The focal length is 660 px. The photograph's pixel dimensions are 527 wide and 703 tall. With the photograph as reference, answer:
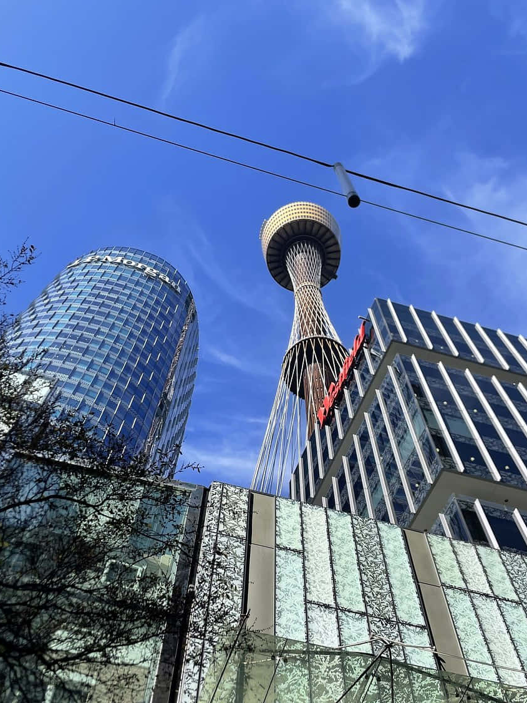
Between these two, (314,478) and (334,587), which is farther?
(314,478)

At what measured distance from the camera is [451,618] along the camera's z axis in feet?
51.0

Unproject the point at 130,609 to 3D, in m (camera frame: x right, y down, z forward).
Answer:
(-2.14, 4.15, 10.42)

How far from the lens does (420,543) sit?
59.9 feet

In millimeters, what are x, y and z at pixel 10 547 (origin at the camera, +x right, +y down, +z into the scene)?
(-3987, 3088, 10315)

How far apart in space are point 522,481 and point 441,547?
15.9 meters

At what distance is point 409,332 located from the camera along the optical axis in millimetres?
46112

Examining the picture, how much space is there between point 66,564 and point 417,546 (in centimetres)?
1101

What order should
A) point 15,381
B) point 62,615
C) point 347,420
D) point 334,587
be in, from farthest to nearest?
point 347,420, point 334,587, point 15,381, point 62,615

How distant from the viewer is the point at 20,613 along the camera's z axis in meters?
8.81

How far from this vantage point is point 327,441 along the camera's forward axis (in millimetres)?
51919

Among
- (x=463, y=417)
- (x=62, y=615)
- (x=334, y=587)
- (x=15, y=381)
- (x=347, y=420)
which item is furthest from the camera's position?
(x=347, y=420)

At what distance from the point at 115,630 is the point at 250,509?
762cm

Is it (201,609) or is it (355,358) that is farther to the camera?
(355,358)

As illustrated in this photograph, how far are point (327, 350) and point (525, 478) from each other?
35.6m

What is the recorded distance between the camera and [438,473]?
102 feet

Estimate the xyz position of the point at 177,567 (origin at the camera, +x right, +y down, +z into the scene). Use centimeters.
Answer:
(-183, 460, 1378)

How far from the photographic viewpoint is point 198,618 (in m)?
12.5

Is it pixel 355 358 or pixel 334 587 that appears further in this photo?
pixel 355 358

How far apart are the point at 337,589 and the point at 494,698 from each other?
6037mm

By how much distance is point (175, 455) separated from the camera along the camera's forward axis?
13.9 meters

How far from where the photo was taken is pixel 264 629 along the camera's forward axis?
13539 millimetres

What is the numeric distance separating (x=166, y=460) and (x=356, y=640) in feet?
18.8
